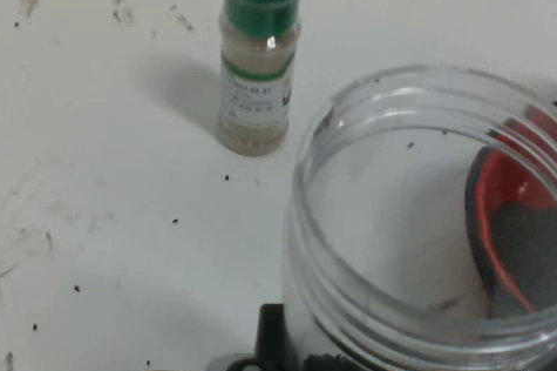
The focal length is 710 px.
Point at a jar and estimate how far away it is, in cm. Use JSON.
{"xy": [260, 4], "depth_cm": 30.3}
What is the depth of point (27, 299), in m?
0.328
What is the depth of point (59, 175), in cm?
36.5
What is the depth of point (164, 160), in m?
0.376
